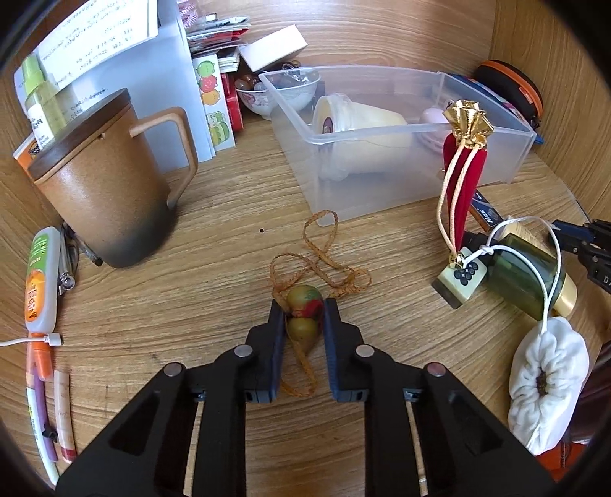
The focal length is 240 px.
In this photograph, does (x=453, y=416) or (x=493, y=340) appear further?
(x=493, y=340)

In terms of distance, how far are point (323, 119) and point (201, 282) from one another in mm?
144

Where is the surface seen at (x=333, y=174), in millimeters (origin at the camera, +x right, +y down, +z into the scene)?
(16, -41, 126)

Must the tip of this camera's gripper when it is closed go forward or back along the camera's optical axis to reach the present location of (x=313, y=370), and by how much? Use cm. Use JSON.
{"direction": "back", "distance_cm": 1.9}

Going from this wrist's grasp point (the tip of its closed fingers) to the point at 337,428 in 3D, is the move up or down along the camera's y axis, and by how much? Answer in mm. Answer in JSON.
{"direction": "down", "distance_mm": 57}

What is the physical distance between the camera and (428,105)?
0.852 ft

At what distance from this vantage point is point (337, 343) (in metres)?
0.084

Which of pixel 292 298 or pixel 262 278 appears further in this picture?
pixel 262 278

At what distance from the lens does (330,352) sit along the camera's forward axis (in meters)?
0.084

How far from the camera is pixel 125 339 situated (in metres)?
0.118

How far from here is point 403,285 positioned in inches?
5.43

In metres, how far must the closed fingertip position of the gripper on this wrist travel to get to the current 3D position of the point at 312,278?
0.021

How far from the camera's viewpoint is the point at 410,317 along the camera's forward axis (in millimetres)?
125

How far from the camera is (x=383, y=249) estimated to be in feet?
0.502

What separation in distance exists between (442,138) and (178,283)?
0.199m

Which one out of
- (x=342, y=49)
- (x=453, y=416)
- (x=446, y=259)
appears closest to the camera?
(x=453, y=416)

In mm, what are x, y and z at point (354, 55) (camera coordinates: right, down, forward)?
(76, -299, 269)

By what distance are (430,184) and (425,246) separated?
5.2 cm

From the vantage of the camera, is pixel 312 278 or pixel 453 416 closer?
pixel 453 416

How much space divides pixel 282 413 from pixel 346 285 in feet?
0.274

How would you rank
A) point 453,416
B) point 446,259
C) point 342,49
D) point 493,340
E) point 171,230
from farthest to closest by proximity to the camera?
point 342,49 → point 171,230 → point 446,259 → point 493,340 → point 453,416

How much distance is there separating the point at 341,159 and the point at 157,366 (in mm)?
162

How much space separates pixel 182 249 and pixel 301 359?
0.382 feet

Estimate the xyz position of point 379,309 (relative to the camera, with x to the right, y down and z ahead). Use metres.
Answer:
(0.044, 0.036, 0.130)

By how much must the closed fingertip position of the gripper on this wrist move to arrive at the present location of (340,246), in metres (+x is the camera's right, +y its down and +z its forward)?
(0.023, -0.035, 0.025)

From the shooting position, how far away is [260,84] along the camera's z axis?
204 millimetres

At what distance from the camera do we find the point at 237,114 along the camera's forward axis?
21.7 centimetres
